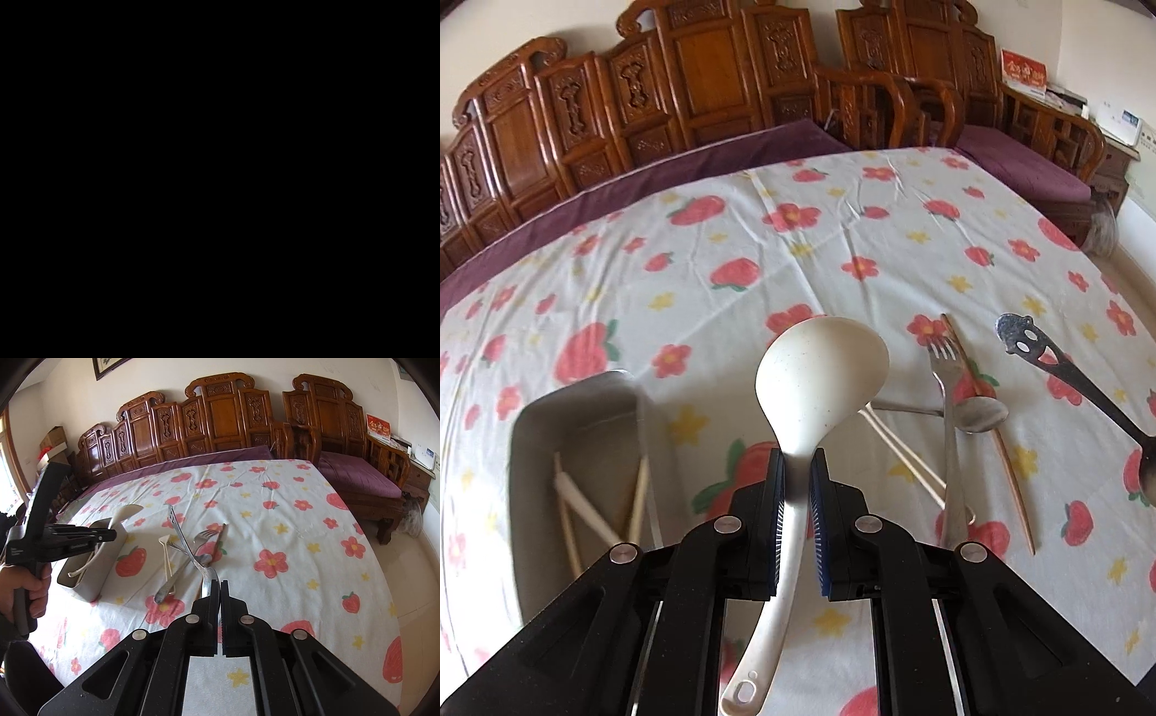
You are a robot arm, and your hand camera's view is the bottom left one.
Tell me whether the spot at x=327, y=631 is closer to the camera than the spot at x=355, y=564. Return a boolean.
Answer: True
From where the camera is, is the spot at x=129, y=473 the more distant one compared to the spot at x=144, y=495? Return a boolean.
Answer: True
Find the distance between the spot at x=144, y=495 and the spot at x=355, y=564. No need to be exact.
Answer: Somewhere around 62cm.
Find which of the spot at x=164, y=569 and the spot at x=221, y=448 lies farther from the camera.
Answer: It's the spot at x=221, y=448.
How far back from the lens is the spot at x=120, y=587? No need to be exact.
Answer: 27cm from the camera.
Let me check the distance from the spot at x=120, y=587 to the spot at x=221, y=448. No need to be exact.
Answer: Around 117cm, point to point.
